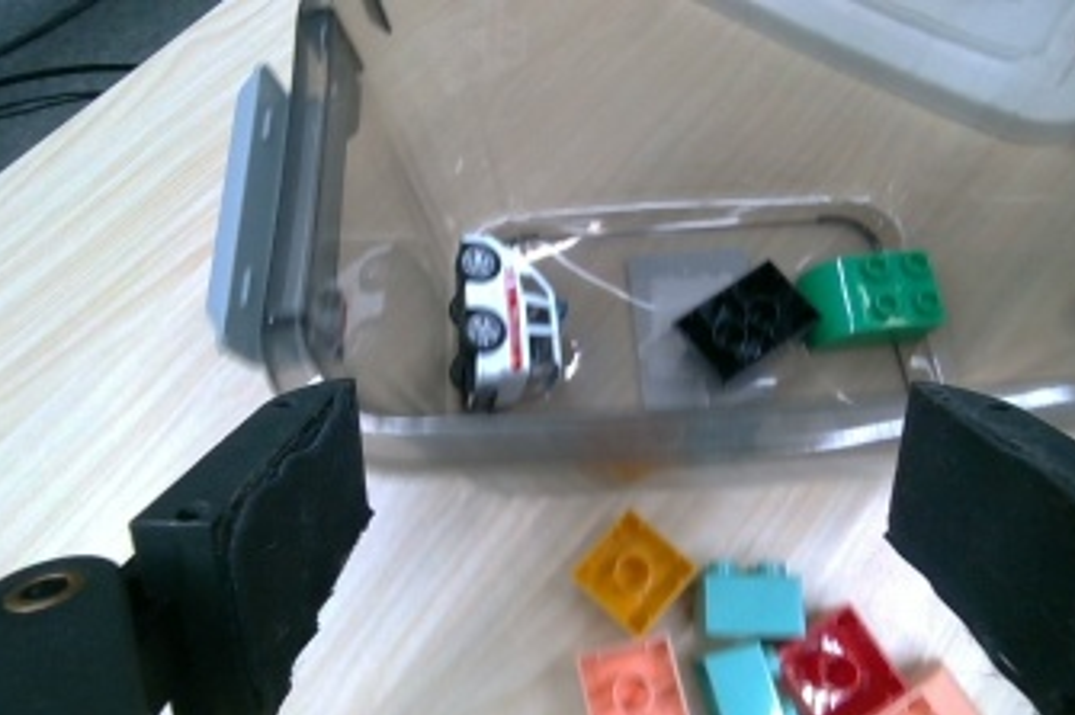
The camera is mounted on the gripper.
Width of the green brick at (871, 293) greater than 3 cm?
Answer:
Yes.
